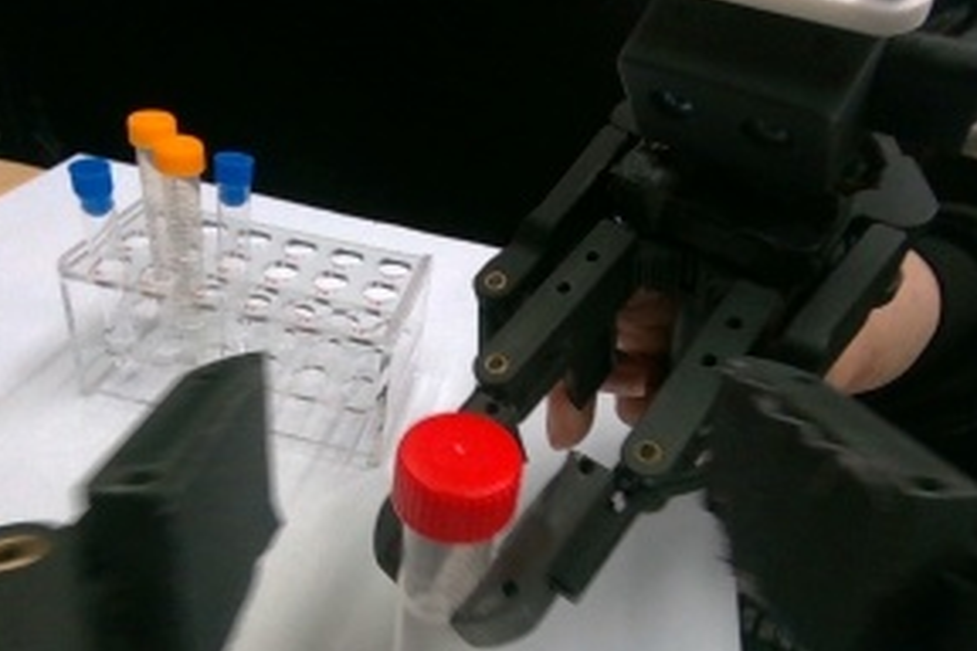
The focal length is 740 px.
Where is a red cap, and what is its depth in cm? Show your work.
Location: (463, 456)
Opposite edges: (395, 478), (520, 478)
Apparent size = 520 − 395 = 125 px
True size ≈ 2.0 cm
Distance = focal length × true size ÷ apparent size = 740 × 2.0 ÷ 125 = 11.8 cm
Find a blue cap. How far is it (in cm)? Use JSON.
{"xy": [232, 161], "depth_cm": 32.1}
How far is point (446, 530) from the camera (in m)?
0.120
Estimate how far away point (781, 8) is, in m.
0.122
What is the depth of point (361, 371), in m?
0.324
